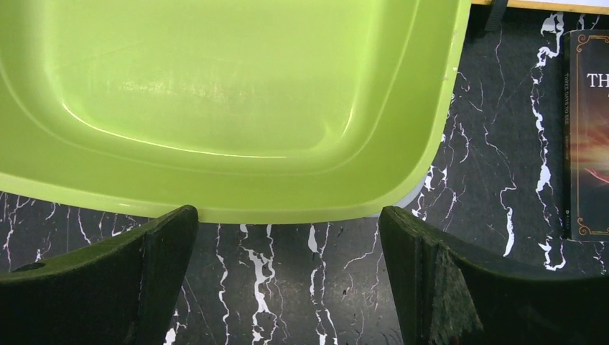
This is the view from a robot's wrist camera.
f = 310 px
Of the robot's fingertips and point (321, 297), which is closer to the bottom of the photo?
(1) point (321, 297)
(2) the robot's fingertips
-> 1
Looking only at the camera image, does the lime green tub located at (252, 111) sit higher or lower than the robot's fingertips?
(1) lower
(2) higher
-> 2
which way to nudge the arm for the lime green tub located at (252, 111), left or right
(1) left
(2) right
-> 1
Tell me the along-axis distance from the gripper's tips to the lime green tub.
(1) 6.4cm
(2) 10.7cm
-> 2
